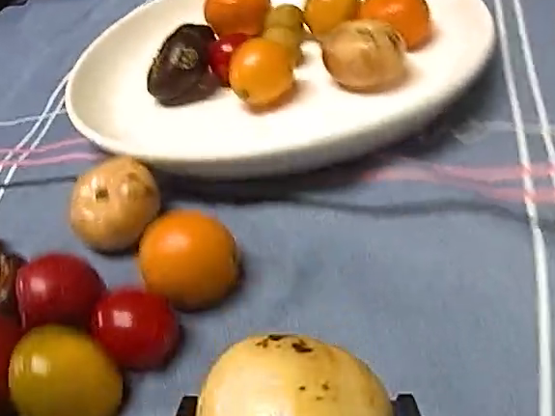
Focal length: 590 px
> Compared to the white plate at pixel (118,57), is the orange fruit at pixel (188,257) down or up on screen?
Down
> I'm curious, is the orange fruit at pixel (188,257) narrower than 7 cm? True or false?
True
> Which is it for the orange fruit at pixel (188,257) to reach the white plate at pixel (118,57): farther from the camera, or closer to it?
Farther
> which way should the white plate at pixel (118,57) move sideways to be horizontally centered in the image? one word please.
Right
